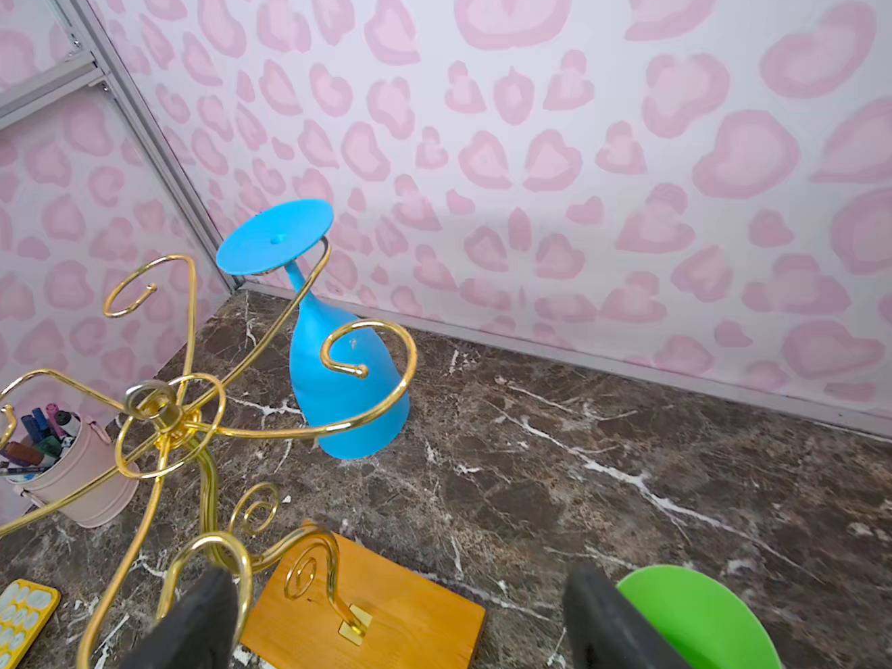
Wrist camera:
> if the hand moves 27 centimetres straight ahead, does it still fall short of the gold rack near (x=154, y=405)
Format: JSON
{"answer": false}
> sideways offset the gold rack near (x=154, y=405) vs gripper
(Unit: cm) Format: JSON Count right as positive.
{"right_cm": -11.8}
